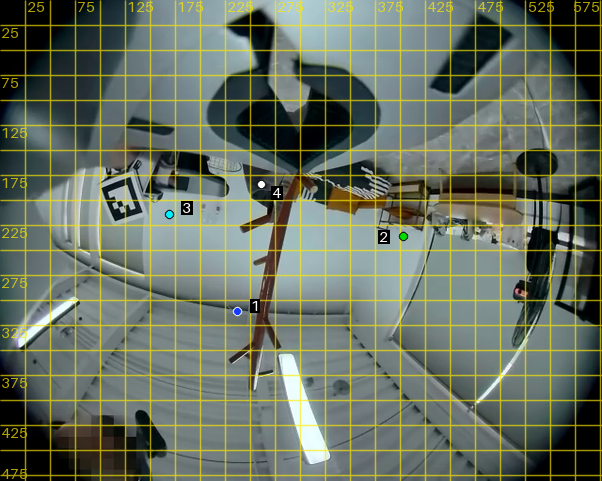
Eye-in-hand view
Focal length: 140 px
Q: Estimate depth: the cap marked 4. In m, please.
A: 0.26
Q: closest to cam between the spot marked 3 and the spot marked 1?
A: spot marked 3
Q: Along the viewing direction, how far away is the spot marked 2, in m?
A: 1.98
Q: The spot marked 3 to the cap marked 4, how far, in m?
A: 2.30
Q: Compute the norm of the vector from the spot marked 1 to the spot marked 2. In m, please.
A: 2.94
